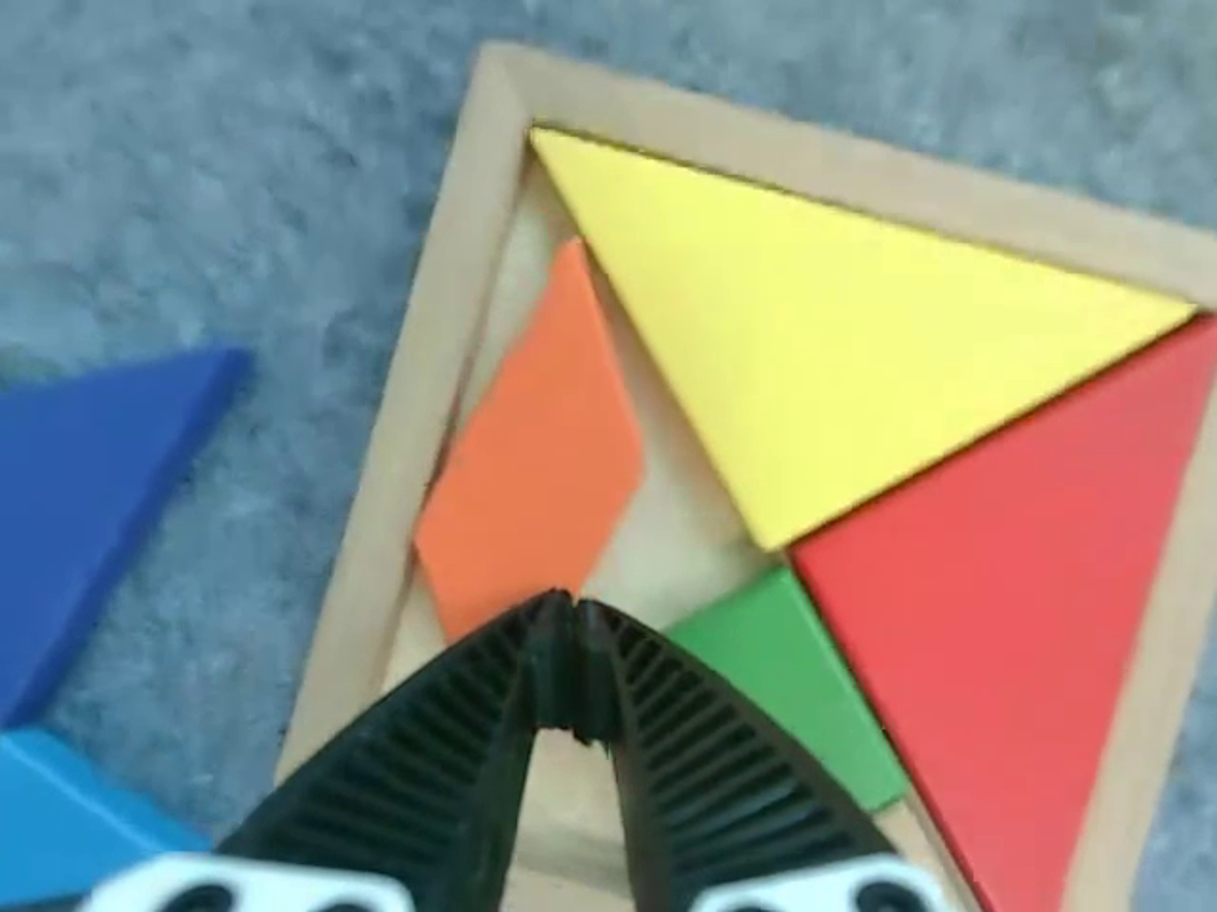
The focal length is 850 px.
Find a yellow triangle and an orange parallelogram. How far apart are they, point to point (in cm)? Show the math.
Yellow triangle: pixel (818, 323), depth ≈ 12.2 cm
Orange parallelogram: pixel (533, 466), depth ≈ 12.5 cm
Difference in the image plane ≈ 4.6 cm
Depth difference = 12.5 - 12.2 = 0.3 cm
Straight-line distance = sqrt(difference in the image plane^2 + depth difference^2) = sqrt(4.6^2 + 0.3^2) = 4.6 cm
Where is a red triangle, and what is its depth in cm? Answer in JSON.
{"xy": [1027, 608], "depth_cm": 12.0}
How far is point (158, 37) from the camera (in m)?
0.133
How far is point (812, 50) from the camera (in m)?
0.131
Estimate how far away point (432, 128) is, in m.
0.132
